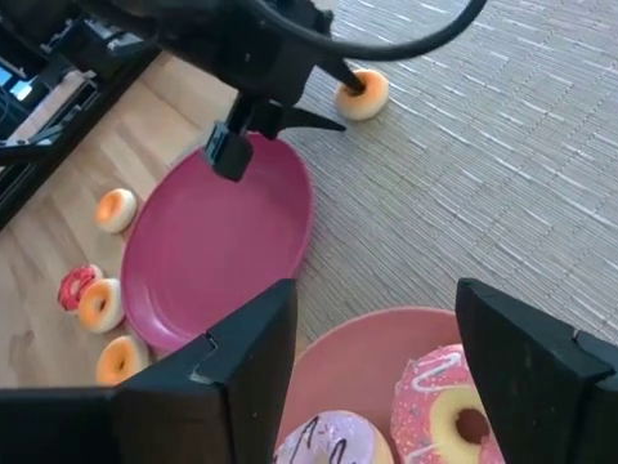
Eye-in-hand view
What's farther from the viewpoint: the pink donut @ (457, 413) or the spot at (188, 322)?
The spot at (188, 322), by depth.
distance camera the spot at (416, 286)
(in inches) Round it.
The depth is 11 in.
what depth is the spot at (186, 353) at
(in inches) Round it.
Looks like 3 in.
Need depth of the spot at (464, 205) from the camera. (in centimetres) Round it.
Maybe 29 cm.
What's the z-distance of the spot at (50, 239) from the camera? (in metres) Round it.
0.53 m, roughly.
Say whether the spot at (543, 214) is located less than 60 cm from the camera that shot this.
yes
